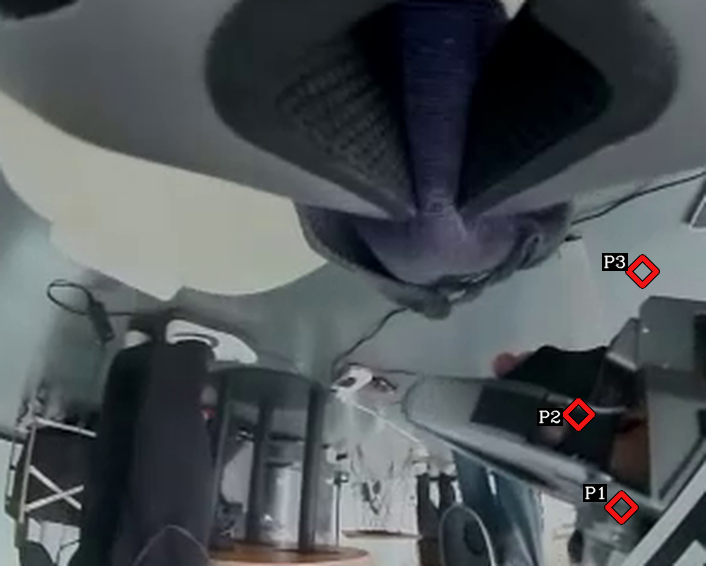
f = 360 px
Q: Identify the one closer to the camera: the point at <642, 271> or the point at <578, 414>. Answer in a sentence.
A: Of the point at <642, 271> and the point at <578, 414>, the shallower in depth is the point at <578, 414>.
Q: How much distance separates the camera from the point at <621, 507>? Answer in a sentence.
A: The estimated depth of the point at <621, 507> from the camera is 9 cm.
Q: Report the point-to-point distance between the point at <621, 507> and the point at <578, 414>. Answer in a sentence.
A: A straight line from the point at <621, 507> to the point at <578, 414> would be 4 cm long.
